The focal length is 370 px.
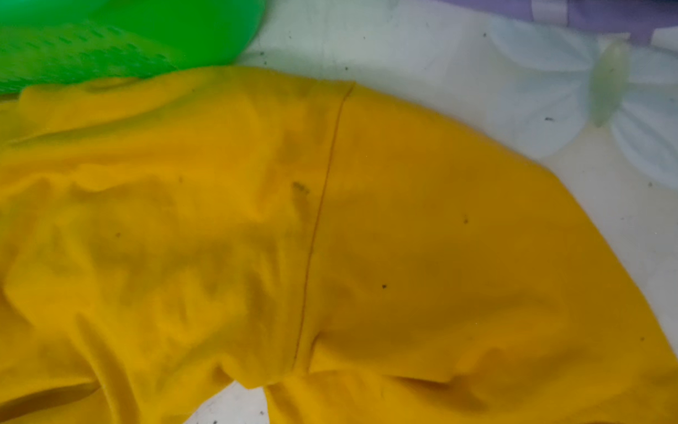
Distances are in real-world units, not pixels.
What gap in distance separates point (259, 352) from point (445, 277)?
0.083m

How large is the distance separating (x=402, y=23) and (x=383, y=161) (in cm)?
6.3

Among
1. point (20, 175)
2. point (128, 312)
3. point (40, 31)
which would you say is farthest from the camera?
point (20, 175)

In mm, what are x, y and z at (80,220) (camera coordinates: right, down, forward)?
(-126, 5, 185)

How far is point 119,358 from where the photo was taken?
17.5cm

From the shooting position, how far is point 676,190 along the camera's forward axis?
0.470 ft

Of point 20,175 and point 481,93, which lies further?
point 20,175

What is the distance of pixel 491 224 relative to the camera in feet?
0.509

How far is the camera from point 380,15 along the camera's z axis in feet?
0.605

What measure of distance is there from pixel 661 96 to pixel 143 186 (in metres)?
0.228

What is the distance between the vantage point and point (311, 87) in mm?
165

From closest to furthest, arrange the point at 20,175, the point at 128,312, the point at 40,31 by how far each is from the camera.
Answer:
the point at 40,31
the point at 128,312
the point at 20,175

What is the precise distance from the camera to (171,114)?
0.173 m

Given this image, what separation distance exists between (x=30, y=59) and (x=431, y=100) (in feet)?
0.566

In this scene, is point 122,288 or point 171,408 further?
point 122,288

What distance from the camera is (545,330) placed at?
0.142 m

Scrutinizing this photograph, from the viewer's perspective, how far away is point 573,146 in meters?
0.155

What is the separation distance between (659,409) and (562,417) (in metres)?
0.034

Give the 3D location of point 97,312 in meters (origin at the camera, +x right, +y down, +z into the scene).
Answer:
(-0.116, 0.046, 0.175)

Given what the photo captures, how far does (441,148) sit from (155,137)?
0.126m

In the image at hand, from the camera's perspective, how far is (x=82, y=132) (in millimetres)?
184

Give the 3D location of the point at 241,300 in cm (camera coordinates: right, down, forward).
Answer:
(-4.2, 3.6, 15.5)

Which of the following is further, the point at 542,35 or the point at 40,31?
the point at 542,35
